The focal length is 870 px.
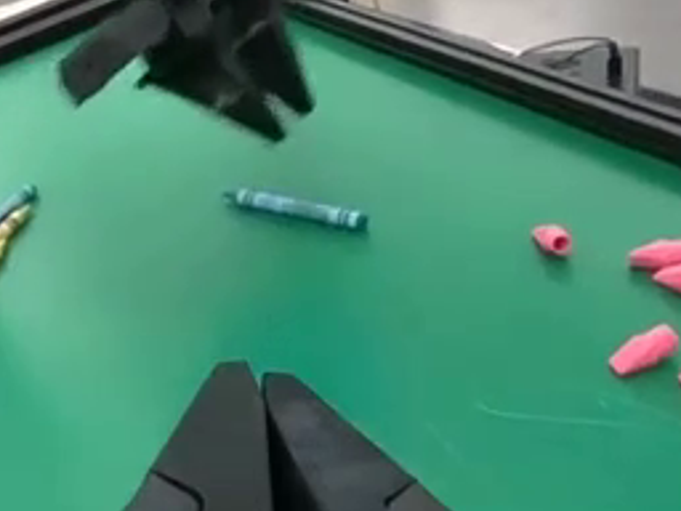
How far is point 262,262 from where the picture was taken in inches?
18.24

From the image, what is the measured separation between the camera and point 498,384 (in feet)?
1.211

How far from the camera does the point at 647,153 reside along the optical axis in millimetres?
493

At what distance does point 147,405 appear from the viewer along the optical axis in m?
0.383

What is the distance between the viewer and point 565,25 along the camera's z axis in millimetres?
2735

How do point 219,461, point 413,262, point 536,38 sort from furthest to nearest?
point 536,38
point 413,262
point 219,461

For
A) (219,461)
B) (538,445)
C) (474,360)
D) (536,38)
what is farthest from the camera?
(536,38)

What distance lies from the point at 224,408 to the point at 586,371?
11.83 inches

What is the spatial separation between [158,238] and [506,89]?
237mm

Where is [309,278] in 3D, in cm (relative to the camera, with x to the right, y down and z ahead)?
(-1.7, 1.2, 44.6)

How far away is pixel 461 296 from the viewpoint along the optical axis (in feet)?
1.374

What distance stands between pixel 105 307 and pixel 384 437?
177mm

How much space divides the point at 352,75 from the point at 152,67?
22.6 cm

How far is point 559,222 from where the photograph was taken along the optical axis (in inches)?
17.92

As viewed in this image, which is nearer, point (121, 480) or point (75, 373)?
point (121, 480)

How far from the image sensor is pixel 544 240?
1.419 ft

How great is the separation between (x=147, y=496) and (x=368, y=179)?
0.452 metres

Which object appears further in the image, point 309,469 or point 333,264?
point 333,264

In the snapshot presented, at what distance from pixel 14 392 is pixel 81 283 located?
3.43 inches

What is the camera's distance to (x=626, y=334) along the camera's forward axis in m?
0.383

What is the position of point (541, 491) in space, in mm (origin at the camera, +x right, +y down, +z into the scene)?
(69, 84, 323)

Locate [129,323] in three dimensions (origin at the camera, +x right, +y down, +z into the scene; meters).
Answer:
(-0.109, 0.035, 0.435)

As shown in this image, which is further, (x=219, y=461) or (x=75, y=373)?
(x=75, y=373)
